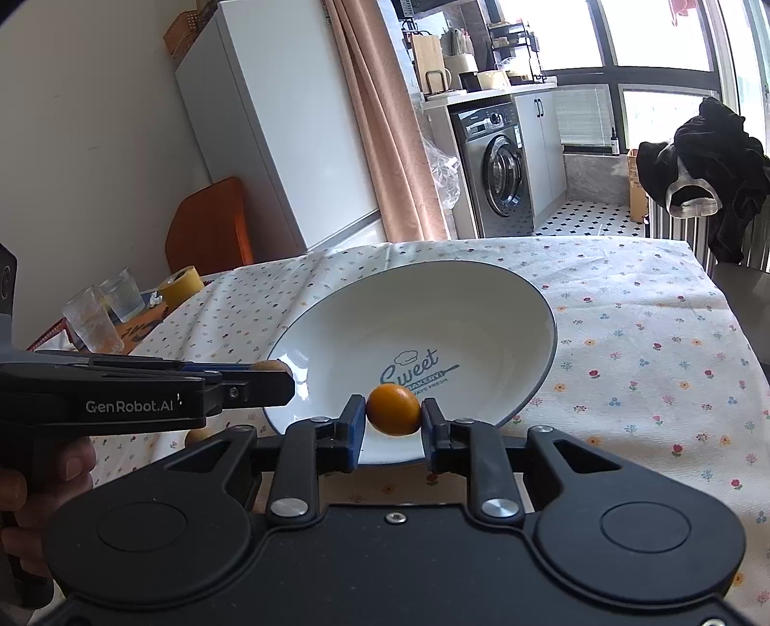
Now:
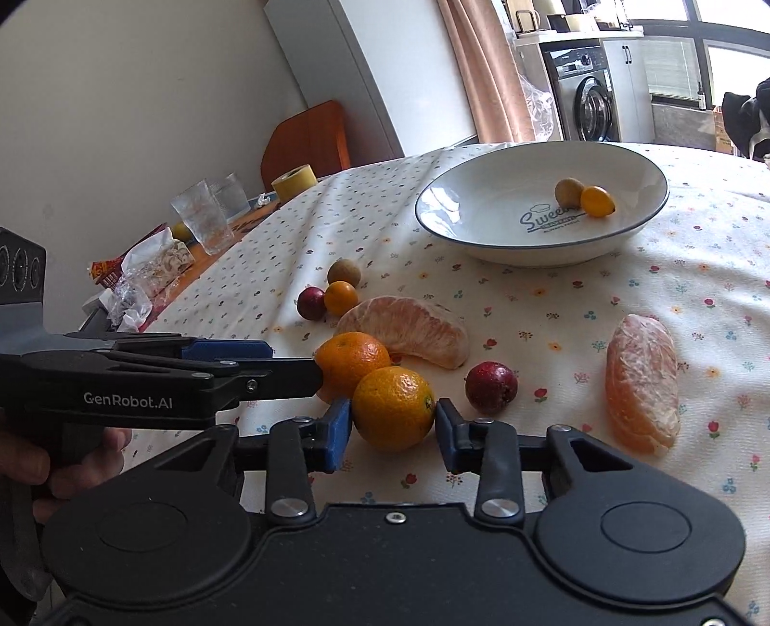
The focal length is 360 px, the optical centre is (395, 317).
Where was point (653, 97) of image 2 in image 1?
[565, 148]
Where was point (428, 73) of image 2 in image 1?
[329, 147]
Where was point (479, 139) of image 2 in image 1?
[381, 214]
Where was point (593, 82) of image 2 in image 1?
[503, 140]
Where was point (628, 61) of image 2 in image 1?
[540, 114]
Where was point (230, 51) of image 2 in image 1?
[139, 119]
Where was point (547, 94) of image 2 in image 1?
[454, 159]
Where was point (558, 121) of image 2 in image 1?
[464, 184]
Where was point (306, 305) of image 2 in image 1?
hidden
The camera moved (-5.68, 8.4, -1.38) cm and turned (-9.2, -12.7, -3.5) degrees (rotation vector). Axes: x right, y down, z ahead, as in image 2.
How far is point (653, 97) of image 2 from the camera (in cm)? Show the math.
Match in image 1: (565, 148)
Lens distortion: too large to triangulate
Estimated depth ≈ 169.9 cm
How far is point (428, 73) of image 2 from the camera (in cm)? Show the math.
Match in image 1: (329, 147)
Lens distortion: too large to triangulate
Estimated depth ≈ 97.2 cm
